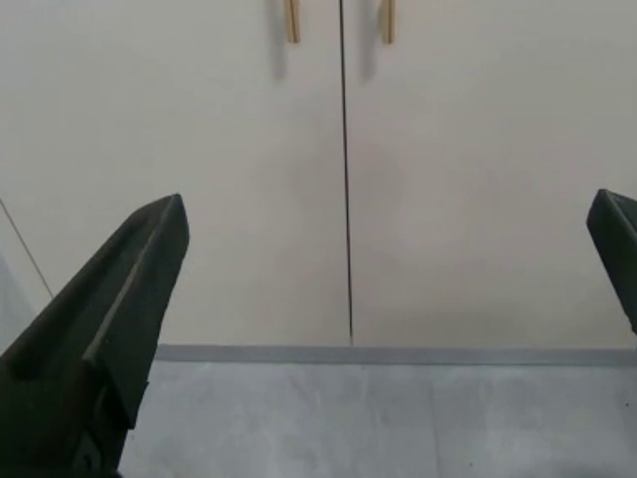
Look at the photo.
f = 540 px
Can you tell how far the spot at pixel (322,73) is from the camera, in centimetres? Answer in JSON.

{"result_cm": 52.3}

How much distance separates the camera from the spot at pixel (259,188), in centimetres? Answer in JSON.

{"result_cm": 61.9}

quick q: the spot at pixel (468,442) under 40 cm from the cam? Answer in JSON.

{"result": false}

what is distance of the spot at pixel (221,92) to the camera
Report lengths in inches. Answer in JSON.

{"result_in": 21.3}

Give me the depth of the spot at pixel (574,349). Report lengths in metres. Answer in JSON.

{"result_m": 0.771}

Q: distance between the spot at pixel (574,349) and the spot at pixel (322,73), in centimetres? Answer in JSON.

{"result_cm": 54.7}

